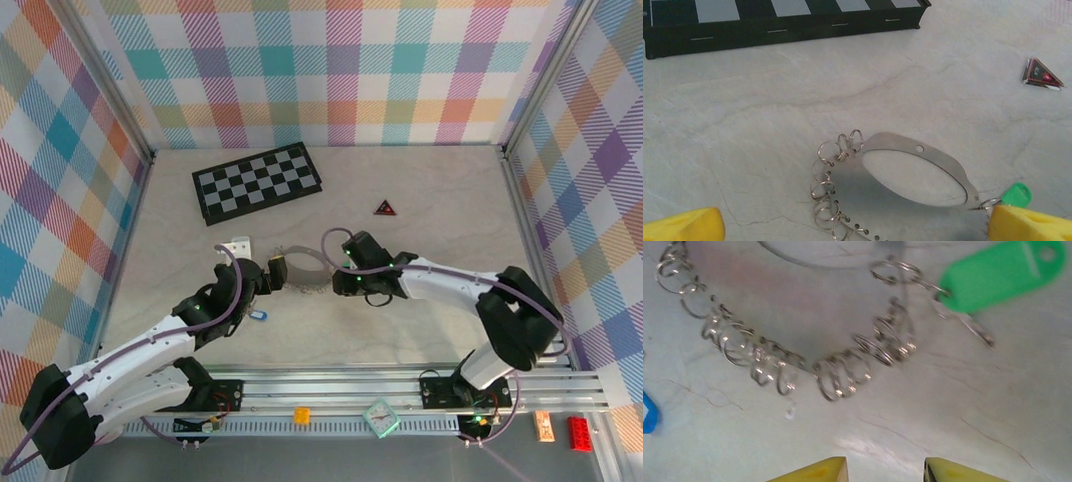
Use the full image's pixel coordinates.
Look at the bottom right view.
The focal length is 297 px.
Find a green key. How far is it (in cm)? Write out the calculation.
Position in the image: (996, 270)
Endpoints: (991, 246), (1012, 297)
Apparent size = sqrt((1012 - 991)^2 + (297 - 246)^2) = 55 px
Actual size: about 2.3 cm
Depth = focal length * actual size / apparent size = 297 * 2.3 / 55 = 12.4 cm
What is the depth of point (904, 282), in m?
0.137
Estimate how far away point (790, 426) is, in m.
0.169
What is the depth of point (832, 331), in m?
0.154
